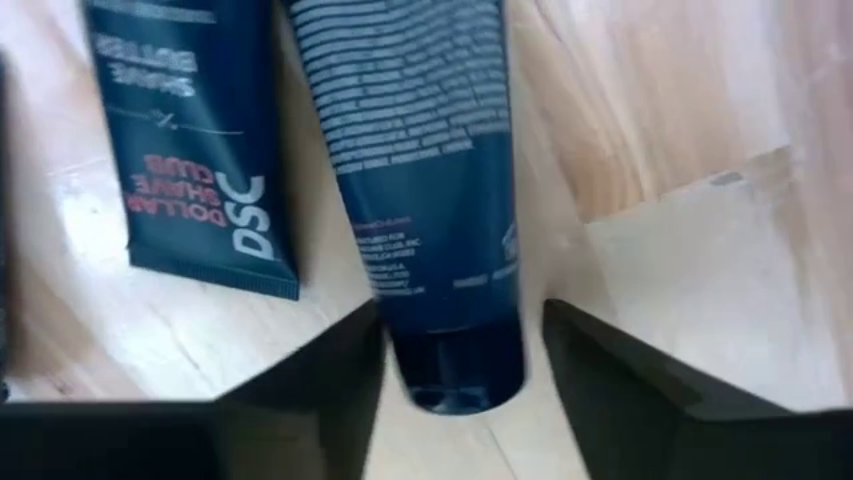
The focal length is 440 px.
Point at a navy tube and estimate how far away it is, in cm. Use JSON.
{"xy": [181, 51], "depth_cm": 8.2}
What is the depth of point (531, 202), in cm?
9.9
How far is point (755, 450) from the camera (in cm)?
4.6
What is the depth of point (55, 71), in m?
0.100
